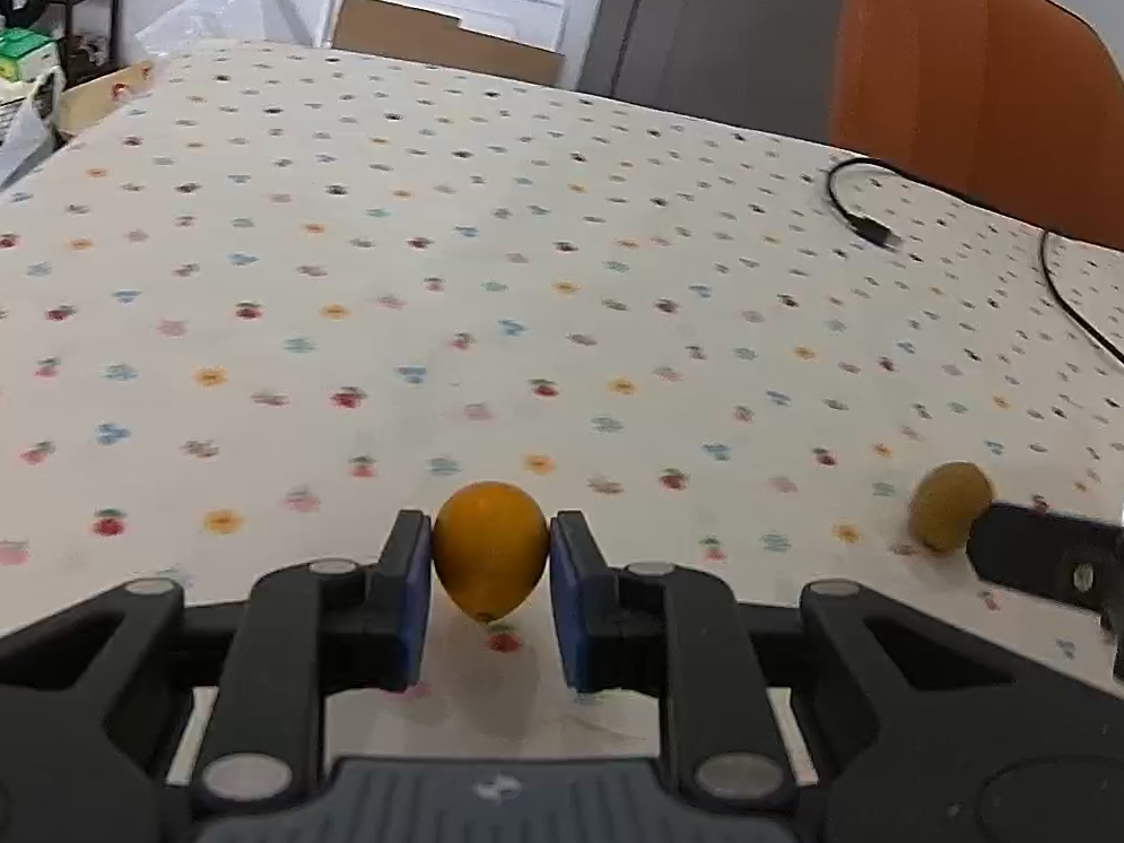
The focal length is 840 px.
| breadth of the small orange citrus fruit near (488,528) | 2.3 cm |
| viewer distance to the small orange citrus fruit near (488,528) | 14.7 cm |
